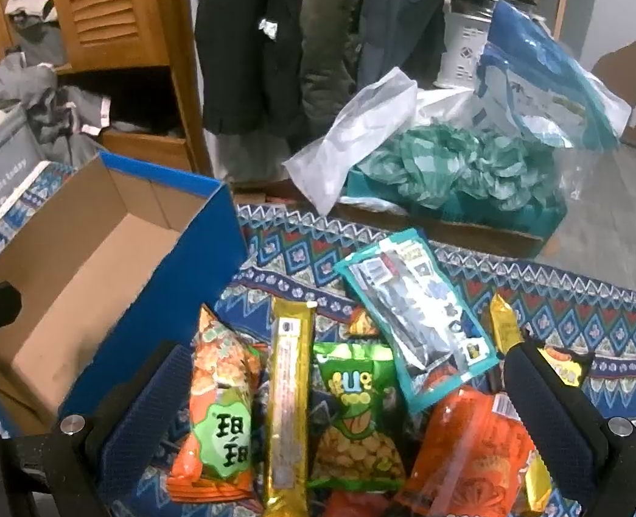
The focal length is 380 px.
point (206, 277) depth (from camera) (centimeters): 36
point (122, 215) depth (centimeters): 49
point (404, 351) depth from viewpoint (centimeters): 29
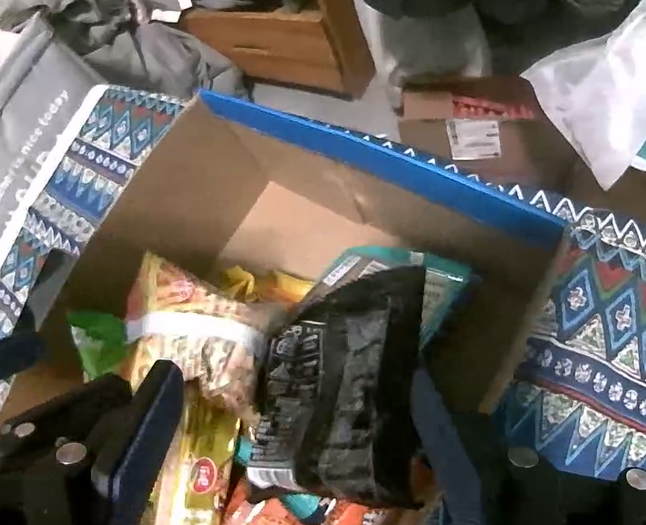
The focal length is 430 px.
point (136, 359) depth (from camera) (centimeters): 18
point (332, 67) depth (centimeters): 71
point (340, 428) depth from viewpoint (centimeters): 15
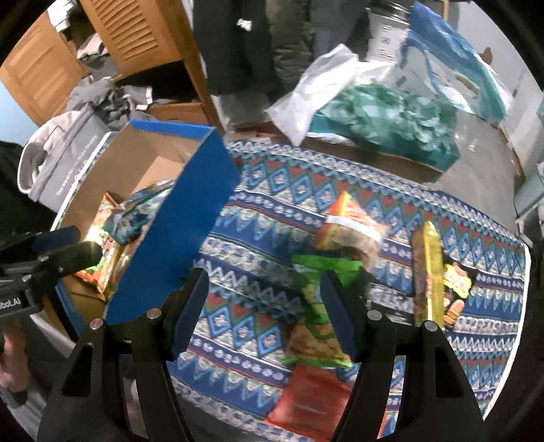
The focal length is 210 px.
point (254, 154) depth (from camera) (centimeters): 32
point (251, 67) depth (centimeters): 43
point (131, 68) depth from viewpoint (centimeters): 56
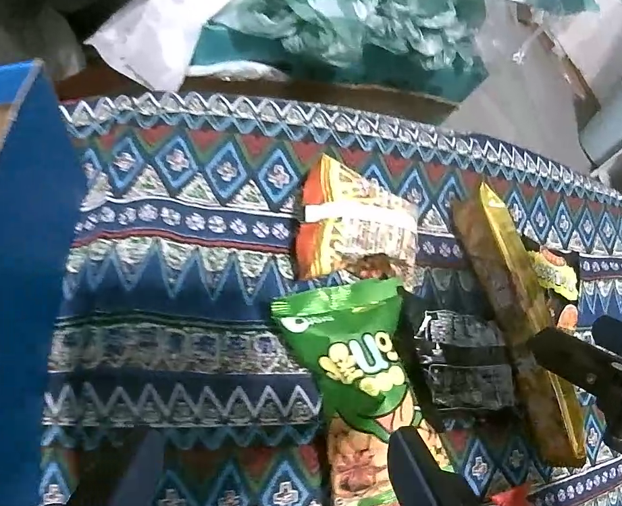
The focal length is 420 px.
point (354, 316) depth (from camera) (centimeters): 22
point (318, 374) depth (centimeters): 22
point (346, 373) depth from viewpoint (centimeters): 20
